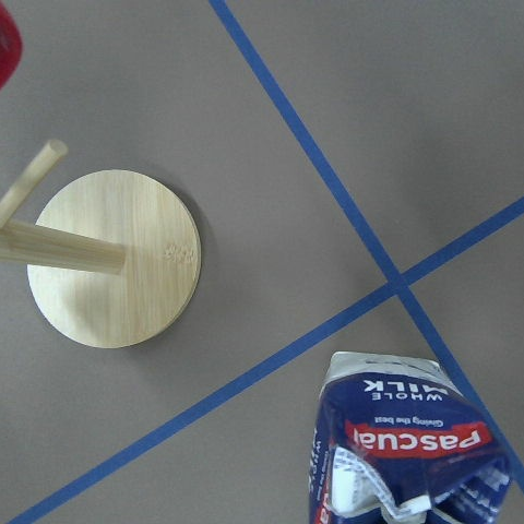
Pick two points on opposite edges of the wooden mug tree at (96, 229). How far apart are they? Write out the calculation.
Real size: about 12.1 cm
Edge pixels: (37, 303), (142, 174)
Size in the image = sqrt((142 - 37)^2 + (303 - 174)^2) = 166 px
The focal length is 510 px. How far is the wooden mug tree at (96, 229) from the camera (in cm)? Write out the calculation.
Depth = focal length * real size / size in the image = 510 * 12.1 / 166 = 37.2 cm
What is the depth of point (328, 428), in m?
0.194
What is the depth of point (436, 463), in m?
0.179
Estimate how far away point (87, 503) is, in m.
0.369
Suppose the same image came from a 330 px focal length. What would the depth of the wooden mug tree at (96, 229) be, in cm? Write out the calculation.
Depth = focal length * real size / size in the image = 330 * 12.1 / 166 = 24.1 cm
